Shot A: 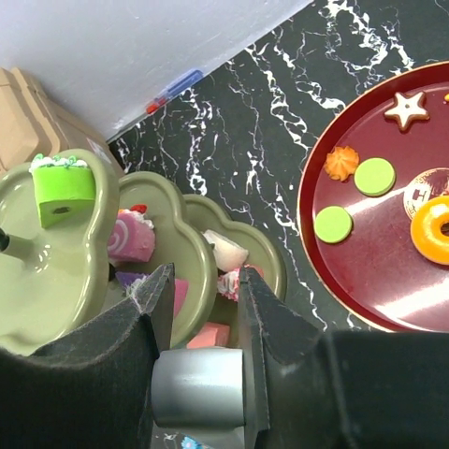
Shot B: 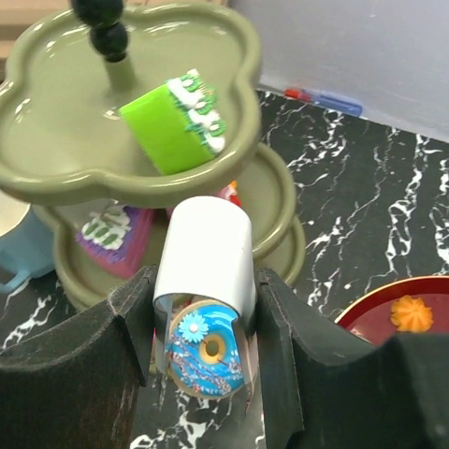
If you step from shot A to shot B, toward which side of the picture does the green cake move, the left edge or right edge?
Right edge.
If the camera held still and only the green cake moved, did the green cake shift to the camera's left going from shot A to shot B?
No.
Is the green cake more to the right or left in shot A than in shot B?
Left.
